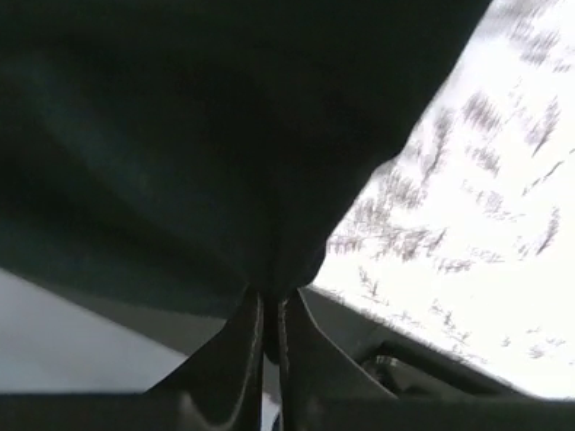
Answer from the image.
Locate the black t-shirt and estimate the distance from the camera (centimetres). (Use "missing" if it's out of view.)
(104, 53), 18.0 cm
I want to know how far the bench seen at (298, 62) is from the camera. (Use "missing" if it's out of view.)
missing
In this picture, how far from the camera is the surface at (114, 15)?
Looks like 17.3 cm.
